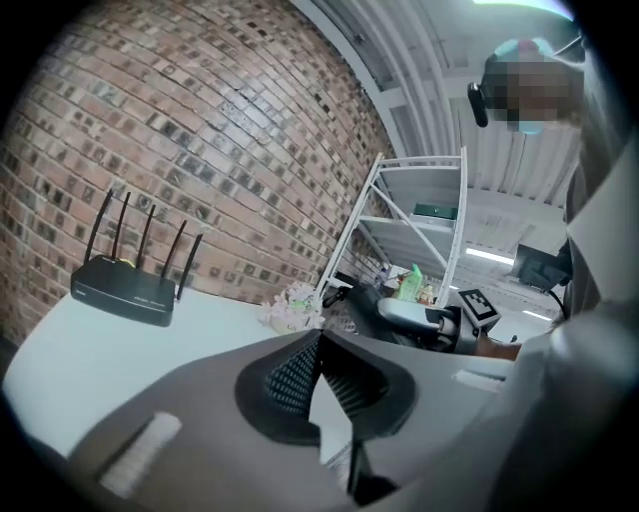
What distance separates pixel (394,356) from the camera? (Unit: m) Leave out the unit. 0.064
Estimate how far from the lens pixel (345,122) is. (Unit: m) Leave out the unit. 0.736
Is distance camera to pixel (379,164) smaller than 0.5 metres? No
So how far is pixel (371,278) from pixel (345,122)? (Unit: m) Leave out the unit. 1.255
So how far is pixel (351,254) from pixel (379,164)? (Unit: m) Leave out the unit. 0.686
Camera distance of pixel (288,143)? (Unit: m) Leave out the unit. 0.562
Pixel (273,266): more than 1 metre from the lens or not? No
